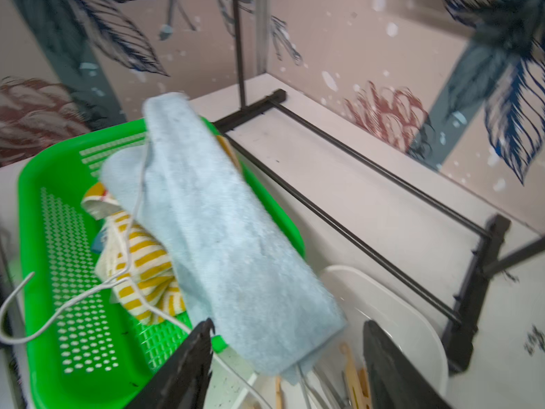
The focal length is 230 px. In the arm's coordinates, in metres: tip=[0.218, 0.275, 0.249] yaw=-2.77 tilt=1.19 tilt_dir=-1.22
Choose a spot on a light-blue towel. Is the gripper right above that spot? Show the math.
Light-blue towel: pixel (248, 283)
Where the gripper would land: (276, 378)
Error right in the image ≈ -0.030 m
Error up in the image ≈ 0.066 m
Image right, in the arm's axes = (cos(yaw), sin(yaw)) = (cos(-2.77), sin(-2.77)) = (-0.932, -0.363)
Image up, in the arm's axes = (-sin(yaw), cos(yaw)) = (0.363, -0.932)
Move = error right × image right + error up × image up = -0.030 × (-0.932, -0.363) + 0.066 × (0.363, -0.932) = (0.052, -0.051) m
Goal = tip + move = (0.218, 0.275) + (0.052, -0.051) = (0.270, 0.224) m
Distance to move = √(0.052² + (-0.051)²) = 0.073 m
Lined up (within 0.02 m)? 0.073 ≥ 0.02, so no
